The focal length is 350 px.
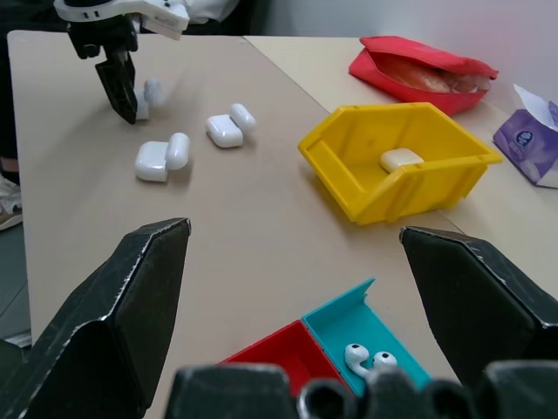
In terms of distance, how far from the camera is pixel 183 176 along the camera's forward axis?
352mm

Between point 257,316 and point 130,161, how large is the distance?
0.211m

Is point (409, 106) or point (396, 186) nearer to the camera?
point (396, 186)

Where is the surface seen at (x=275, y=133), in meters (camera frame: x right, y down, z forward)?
(0.001, -0.098, 0.447)

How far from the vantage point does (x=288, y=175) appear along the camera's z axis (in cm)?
38.8

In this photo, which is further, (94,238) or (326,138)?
(326,138)

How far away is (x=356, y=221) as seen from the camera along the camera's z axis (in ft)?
1.056

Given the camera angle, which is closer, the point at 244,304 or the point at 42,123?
the point at 244,304

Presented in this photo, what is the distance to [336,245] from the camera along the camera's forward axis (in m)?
0.323

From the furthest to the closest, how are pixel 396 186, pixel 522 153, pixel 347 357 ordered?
1. pixel 522 153
2. pixel 396 186
3. pixel 347 357

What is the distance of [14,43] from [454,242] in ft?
2.091

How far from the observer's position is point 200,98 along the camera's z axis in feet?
1.558

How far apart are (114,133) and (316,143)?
0.738 feet

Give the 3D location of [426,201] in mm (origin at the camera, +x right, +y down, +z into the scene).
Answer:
(158, -9, 358)

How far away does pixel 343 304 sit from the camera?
255 millimetres

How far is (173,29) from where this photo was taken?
370 mm

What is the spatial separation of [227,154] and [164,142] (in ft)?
0.237

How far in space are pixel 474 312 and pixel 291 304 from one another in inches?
8.14

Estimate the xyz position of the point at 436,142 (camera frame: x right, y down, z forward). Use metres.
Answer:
(0.198, -0.082, 0.421)

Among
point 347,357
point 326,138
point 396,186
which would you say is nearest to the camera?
point 347,357

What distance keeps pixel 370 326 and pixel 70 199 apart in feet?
0.901

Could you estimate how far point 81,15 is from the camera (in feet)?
1.034

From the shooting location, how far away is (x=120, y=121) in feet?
1.312
